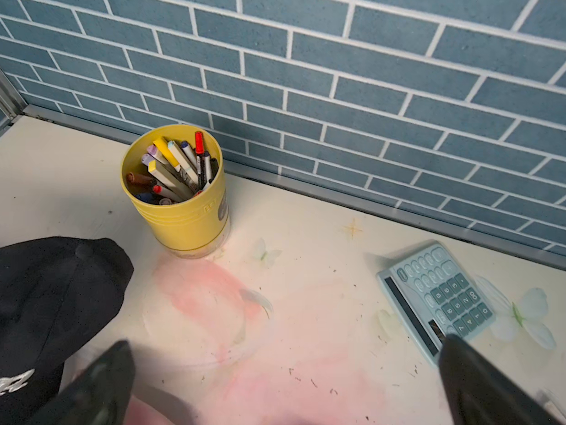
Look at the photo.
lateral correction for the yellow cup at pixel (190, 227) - Left
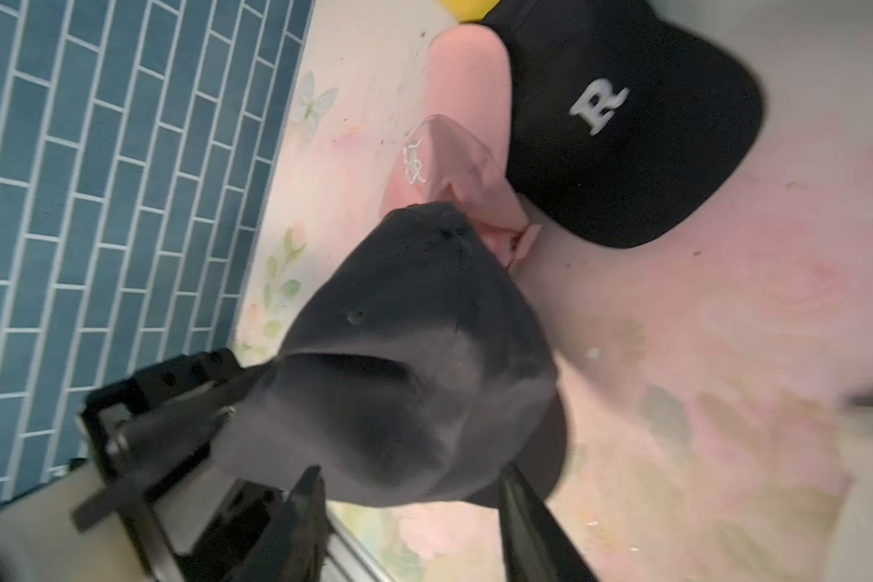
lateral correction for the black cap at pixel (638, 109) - Right
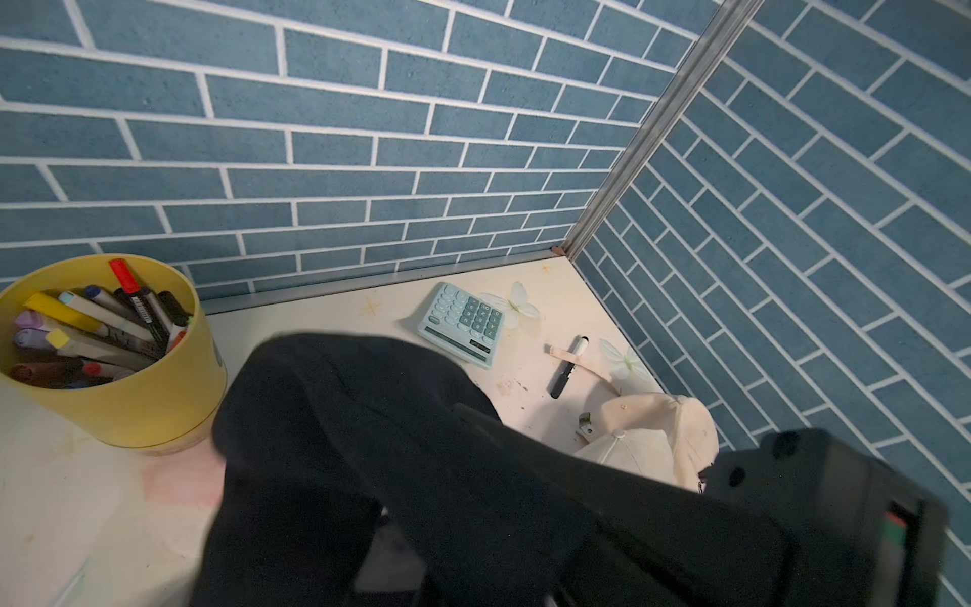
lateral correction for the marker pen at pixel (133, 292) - Left
